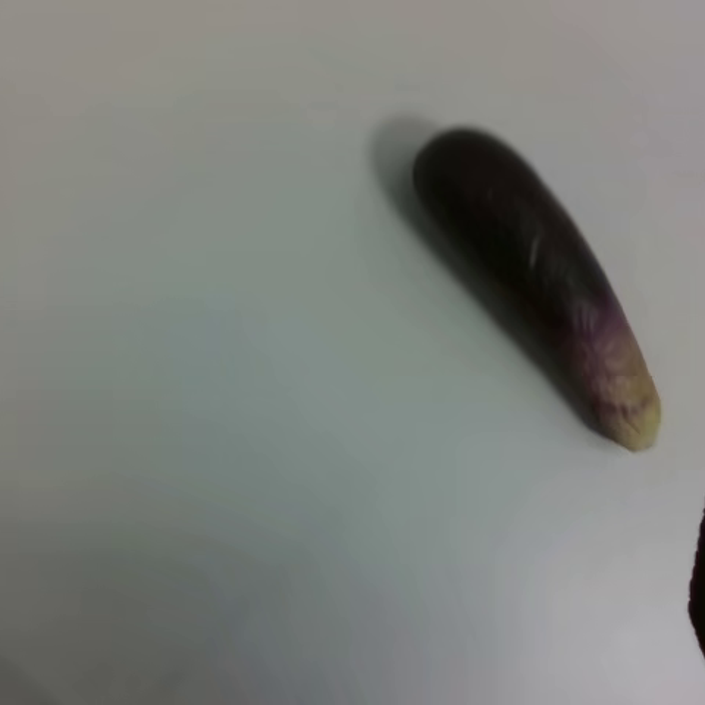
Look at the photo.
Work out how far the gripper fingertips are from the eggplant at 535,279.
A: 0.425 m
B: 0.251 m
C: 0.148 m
B

